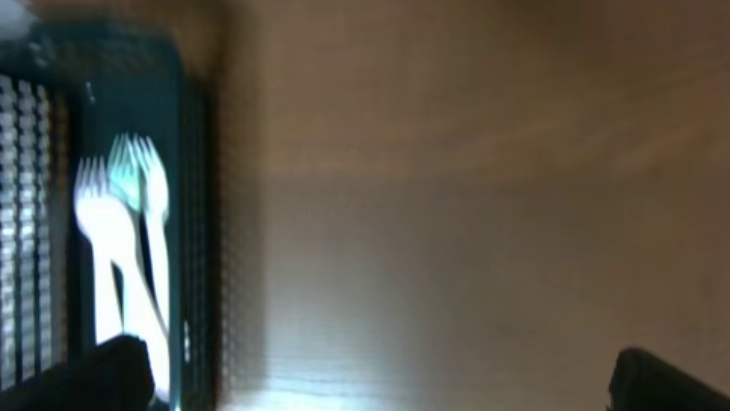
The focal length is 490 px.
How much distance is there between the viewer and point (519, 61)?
35.4 centimetres

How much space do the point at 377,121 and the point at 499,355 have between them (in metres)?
0.194

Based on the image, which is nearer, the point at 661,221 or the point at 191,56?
the point at 661,221

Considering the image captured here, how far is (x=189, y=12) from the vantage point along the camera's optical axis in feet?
1.228

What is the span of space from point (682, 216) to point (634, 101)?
9.0 cm

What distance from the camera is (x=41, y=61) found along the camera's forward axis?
0.326m

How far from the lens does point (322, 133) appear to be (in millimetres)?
367

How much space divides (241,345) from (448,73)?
0.256 metres

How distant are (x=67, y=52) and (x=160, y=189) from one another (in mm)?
107

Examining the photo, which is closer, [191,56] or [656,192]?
[656,192]

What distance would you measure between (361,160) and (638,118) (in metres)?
0.203

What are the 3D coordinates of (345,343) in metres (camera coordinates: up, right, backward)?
(-0.103, -0.014, -0.367)

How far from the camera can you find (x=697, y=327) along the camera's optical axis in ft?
1.133

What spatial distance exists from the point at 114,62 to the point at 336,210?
18.4 centimetres

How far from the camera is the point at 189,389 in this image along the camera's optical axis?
322 mm

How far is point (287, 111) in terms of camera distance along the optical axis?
369 millimetres

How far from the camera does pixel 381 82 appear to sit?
36.3 cm

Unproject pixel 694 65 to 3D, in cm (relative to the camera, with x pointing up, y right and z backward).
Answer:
(10.1, 23.7, -34.3)

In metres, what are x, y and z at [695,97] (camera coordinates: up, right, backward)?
(0.078, 0.238, -0.344)

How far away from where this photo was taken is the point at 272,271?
0.371 metres

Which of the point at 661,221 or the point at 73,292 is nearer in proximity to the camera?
the point at 661,221
